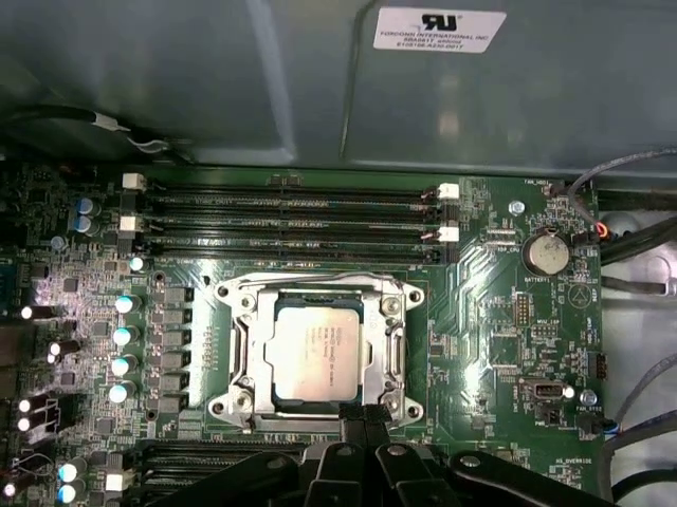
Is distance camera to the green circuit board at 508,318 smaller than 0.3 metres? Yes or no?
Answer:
yes
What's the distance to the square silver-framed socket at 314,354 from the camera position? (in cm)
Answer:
19.6 centimetres
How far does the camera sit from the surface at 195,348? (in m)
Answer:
0.202 metres
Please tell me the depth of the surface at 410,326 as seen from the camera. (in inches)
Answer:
8.1 inches
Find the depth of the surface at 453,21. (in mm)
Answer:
100 millimetres
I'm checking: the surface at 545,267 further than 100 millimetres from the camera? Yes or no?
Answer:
yes
